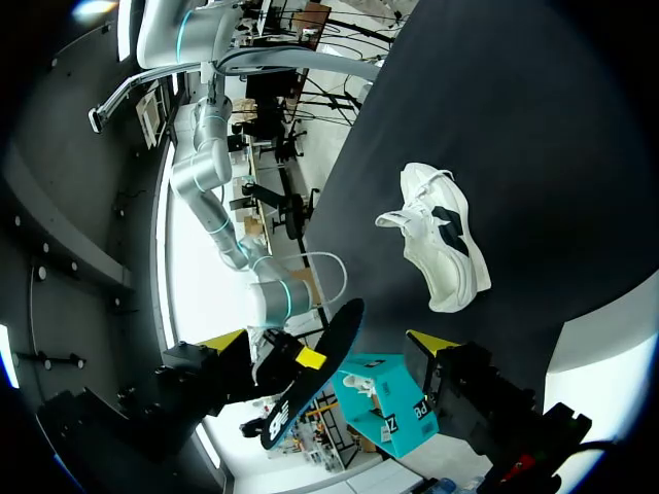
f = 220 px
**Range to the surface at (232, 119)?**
That's 298 cm.

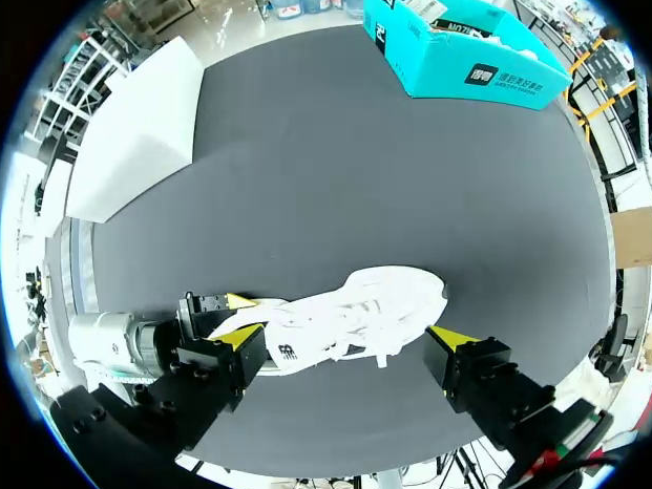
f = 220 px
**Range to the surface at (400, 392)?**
That's 27 cm.

